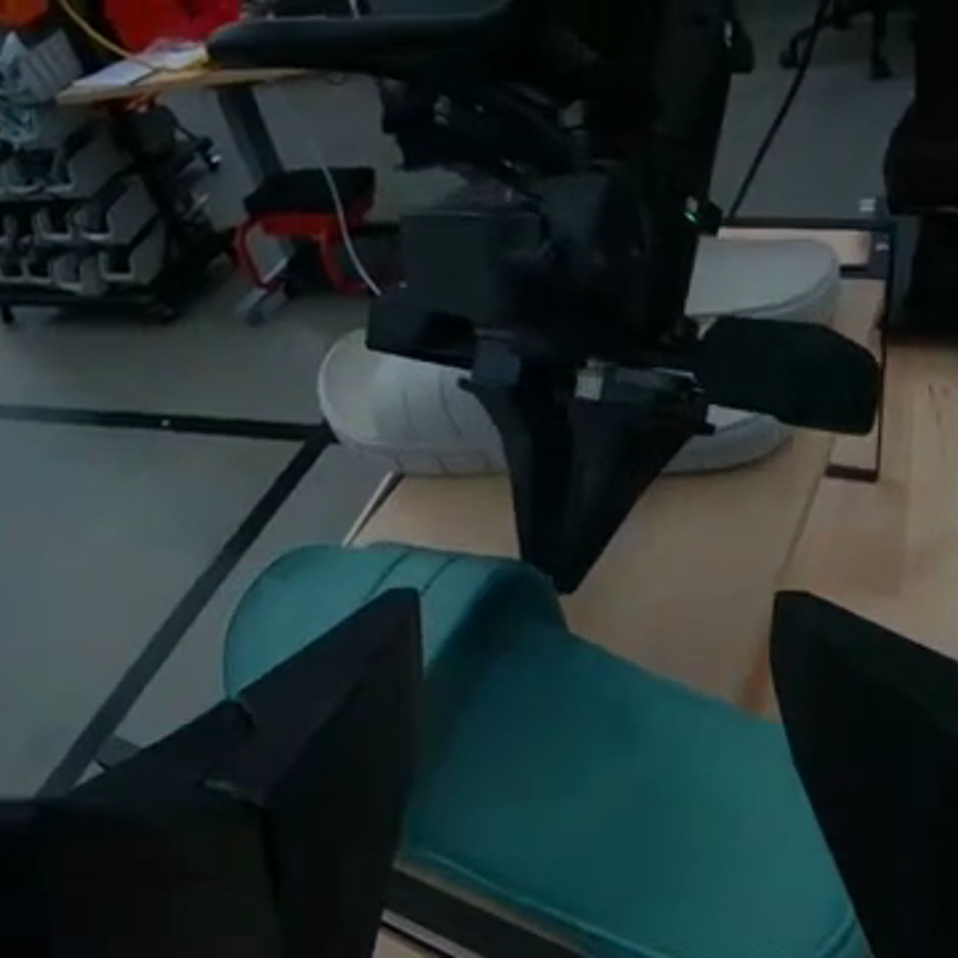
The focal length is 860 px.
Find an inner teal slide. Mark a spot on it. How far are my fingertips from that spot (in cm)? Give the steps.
Where the fingertips would meet: pixel (599, 637), depth ≈ 11.0 cm
Inner teal slide: pixel (610, 807), depth ≈ 27.5 cm
Ahead = object depth − fingertip depth = 27.5 − 11.0 = 16.5 cm
Right of the fingertips ≈ 1.9 cm
Down from the fingertips ≈ 8.4 cm
Straight-line distance = √(ahead² + right² + down²) = √(16.5² + 1.9² + 8.4²) = 18.6 cm
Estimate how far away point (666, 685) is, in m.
0.300
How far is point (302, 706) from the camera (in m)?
0.074
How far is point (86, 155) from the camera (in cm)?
265.8
